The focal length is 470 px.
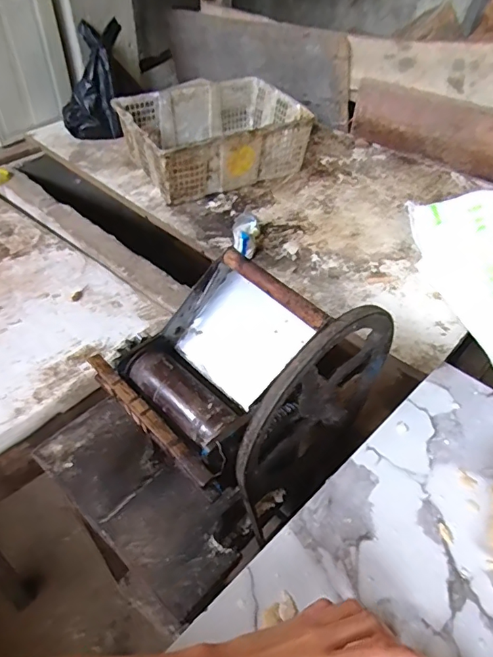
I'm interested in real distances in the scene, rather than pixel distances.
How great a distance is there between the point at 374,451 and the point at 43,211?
1111mm

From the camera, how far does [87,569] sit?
120.2 cm

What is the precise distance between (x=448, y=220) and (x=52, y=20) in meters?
1.273

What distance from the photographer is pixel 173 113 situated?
4.627ft

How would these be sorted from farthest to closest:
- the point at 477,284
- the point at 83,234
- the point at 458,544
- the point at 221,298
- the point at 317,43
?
the point at 317,43, the point at 83,234, the point at 477,284, the point at 221,298, the point at 458,544

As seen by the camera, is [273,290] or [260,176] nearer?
[273,290]

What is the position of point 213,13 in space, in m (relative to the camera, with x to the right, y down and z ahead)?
(-0.124, -1.187, 1.788)

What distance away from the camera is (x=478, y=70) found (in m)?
1.294

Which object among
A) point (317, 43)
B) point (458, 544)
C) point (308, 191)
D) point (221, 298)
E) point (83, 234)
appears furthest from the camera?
point (317, 43)

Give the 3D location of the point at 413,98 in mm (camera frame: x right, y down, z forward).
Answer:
(486, -669, 1380)

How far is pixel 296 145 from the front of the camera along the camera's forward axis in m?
1.359

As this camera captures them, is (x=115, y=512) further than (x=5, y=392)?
No

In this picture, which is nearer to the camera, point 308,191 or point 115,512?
point 115,512

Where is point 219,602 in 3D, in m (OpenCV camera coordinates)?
(-0.023, 0.237, 0.410)

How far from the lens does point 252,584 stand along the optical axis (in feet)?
1.380

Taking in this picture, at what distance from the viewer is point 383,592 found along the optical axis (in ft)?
1.360

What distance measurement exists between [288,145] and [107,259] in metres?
0.615

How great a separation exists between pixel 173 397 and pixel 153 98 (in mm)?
1107

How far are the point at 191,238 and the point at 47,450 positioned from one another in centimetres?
61.9

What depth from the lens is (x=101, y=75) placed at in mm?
1412

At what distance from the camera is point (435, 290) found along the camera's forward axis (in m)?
1.036

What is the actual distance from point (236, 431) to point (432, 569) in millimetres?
223

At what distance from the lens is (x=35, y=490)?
125.4 cm
